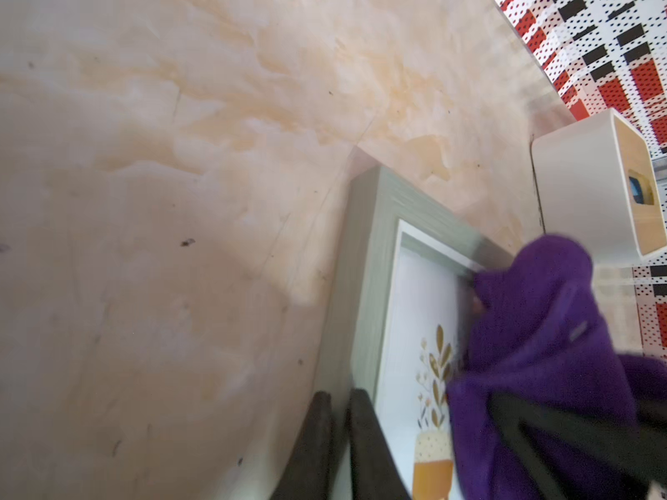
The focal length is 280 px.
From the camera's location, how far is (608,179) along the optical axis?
0.239 m

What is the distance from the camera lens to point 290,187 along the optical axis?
0.380ft

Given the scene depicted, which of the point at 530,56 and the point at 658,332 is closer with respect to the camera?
the point at 530,56

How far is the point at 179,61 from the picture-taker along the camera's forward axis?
9.8cm

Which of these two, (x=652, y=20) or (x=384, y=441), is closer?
(x=384, y=441)

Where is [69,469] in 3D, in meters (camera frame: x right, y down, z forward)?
(-0.066, 0.051, 0.070)

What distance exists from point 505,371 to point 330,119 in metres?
0.141

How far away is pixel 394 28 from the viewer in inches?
6.82

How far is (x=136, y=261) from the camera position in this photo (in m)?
0.084

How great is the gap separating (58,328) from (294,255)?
0.231 ft

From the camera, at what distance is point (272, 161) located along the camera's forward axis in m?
0.113

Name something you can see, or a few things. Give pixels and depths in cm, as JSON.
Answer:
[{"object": "cloth", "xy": [540, 346], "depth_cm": 12.7}]

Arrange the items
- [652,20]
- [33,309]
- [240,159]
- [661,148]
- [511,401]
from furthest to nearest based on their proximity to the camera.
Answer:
[661,148], [652,20], [511,401], [240,159], [33,309]

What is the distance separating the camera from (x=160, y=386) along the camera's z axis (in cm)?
8.4

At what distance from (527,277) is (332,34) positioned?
0.492ft

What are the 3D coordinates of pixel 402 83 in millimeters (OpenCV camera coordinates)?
(42, -96, 170)

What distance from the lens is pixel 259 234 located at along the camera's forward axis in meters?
0.106

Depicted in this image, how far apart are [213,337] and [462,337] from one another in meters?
0.132
